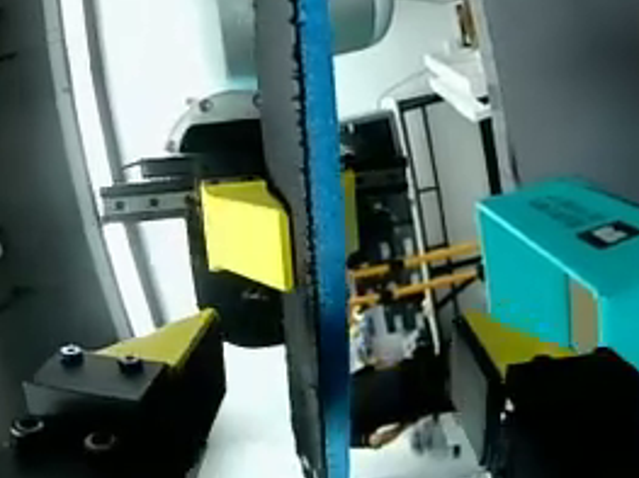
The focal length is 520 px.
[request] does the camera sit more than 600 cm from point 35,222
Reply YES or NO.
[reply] NO
